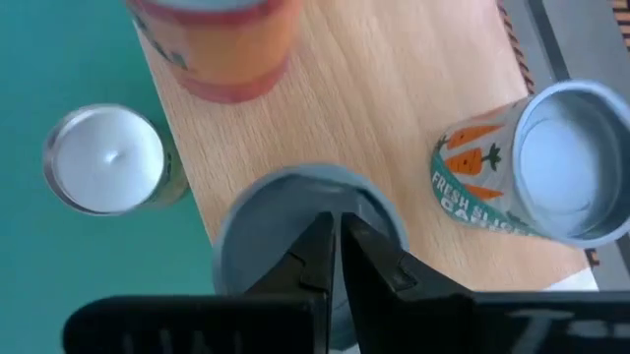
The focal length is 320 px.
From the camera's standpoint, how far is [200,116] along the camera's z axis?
0.155 m

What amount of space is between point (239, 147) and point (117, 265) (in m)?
0.202

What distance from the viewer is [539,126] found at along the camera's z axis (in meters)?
0.128

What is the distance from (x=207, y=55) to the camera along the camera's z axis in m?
0.103

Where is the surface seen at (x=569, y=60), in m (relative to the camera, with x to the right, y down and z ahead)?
(1.080, -0.494, 1.338)

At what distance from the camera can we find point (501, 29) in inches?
7.38

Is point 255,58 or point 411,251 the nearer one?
point 255,58

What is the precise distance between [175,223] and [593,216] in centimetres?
28.6

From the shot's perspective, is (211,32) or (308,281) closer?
(308,281)

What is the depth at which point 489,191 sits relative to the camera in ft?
0.428

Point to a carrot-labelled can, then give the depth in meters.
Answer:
(551, 167), 0.128 meters

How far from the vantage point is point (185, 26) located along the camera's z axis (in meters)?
0.087

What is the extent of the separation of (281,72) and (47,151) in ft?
0.489

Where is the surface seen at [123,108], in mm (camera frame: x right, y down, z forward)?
(-117, -42, 197)

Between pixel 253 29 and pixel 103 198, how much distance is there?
0.158 m

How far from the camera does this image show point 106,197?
0.634 ft

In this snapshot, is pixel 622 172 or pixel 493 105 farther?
pixel 493 105

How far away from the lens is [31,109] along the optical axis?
27.4cm

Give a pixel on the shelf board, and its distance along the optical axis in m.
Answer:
[394,118], 0.171 m
